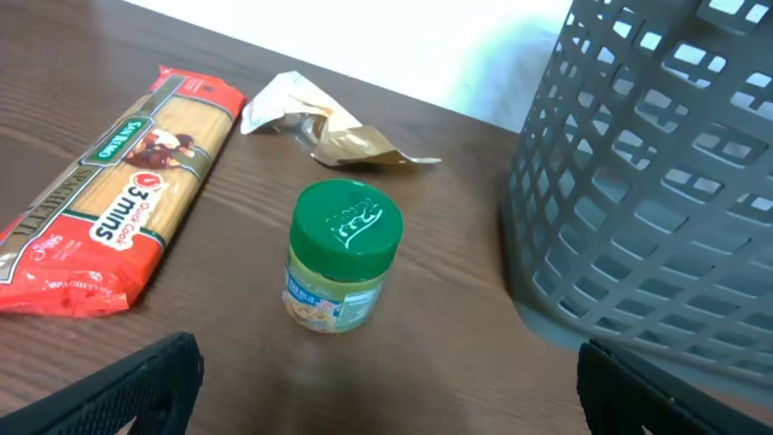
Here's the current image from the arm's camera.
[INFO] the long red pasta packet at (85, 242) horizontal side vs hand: left
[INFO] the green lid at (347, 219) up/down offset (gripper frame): 2.9 cm down
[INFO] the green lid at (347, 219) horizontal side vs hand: left
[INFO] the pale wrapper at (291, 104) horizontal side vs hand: left
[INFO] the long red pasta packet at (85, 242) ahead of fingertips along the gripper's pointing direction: 13.2 cm
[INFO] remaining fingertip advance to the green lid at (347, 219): 13.4 cm
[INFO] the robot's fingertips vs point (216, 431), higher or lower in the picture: higher
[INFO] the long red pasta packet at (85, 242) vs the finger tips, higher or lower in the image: higher
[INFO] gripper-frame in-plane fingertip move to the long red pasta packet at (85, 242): 18.2 cm left; 4.3 cm down
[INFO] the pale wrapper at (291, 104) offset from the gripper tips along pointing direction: 34.6 cm
